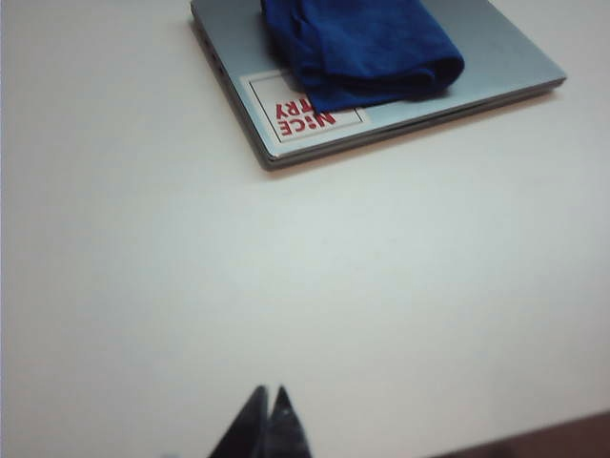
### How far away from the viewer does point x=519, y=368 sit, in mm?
That's 291mm.

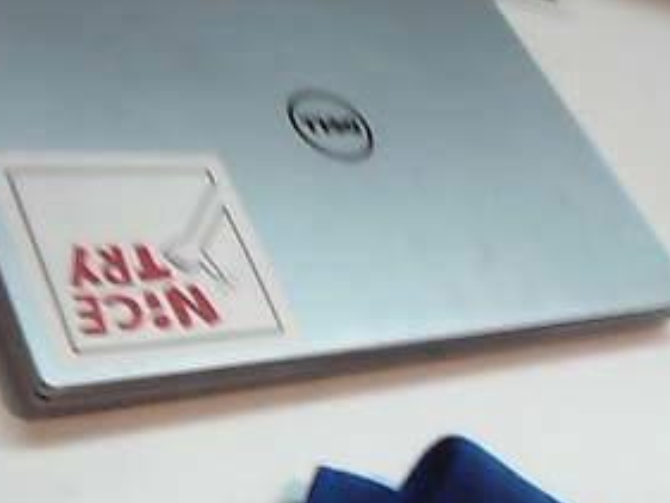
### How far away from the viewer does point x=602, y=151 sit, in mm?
That's 620mm.

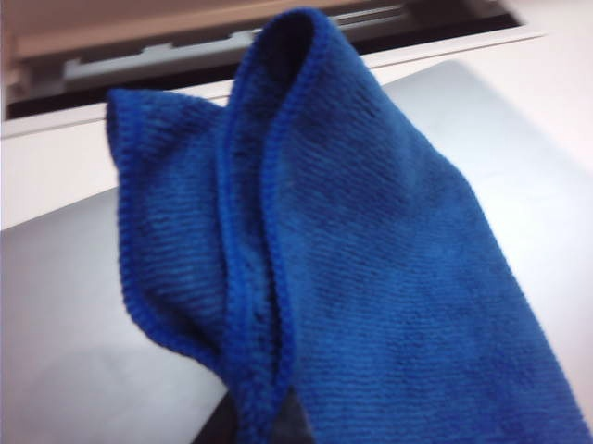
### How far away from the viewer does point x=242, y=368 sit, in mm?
That's 95mm.

